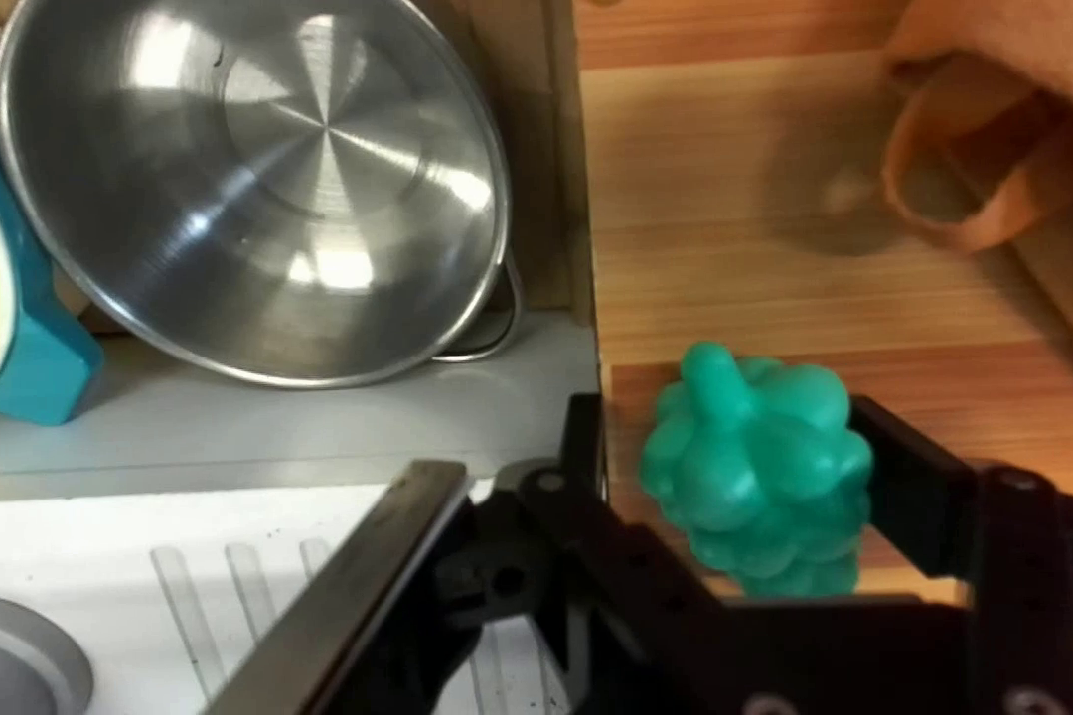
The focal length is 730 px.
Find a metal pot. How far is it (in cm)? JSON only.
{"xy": [261, 199], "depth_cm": 21.8}
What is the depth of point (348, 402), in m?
0.212
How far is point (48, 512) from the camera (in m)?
0.177
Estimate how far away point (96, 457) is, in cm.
19.2
